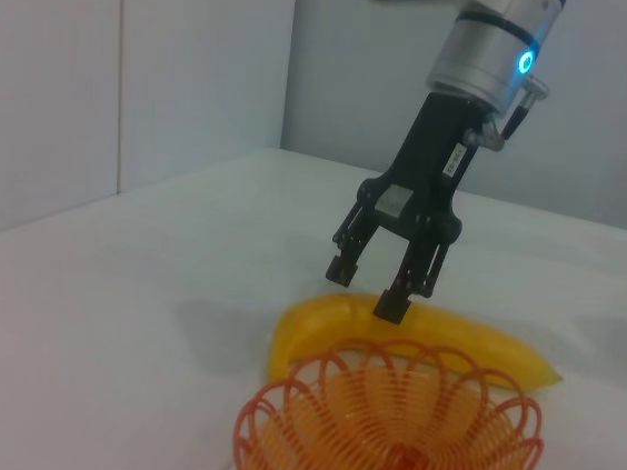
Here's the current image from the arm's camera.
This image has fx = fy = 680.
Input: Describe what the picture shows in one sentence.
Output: A robot arm with a black two-fingered gripper reaches over a yellow banana-like object lying behind an orange woven basket on a white surface.
Input: In this picture, how far from the camera is the banana @ (466, 347)?
Output: Approximately 47 centimeters
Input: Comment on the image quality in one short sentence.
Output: The image is somewhat soft and hazy, but the main objects are still easy to make out.
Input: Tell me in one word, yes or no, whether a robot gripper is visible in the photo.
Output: Yes
